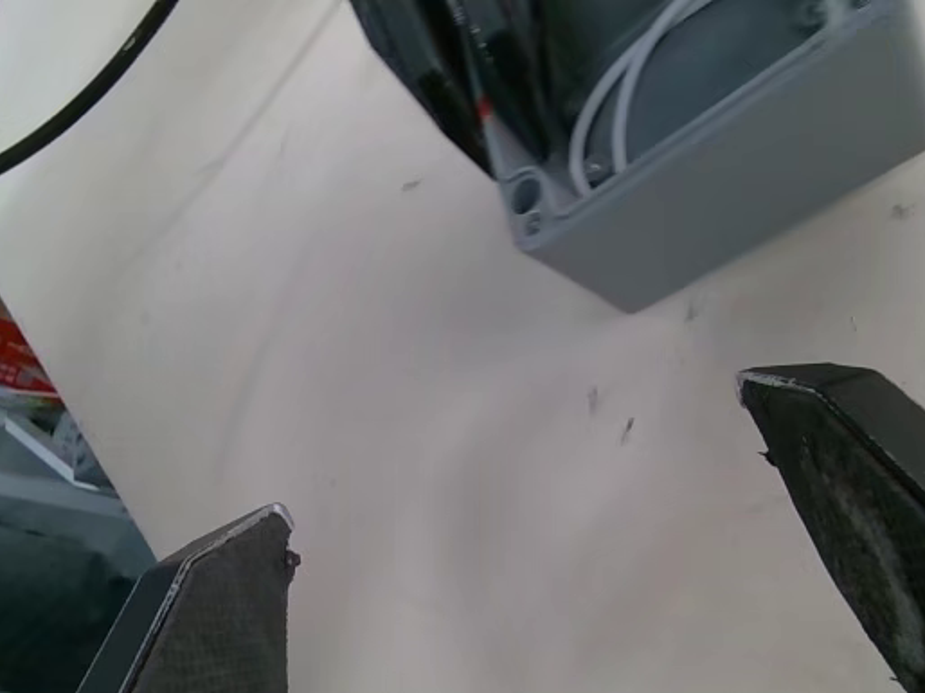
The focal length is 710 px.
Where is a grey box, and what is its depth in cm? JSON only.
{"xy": [767, 116], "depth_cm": 11.4}
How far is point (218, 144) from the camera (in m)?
0.314
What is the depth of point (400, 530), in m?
0.187
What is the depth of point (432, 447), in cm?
19.3
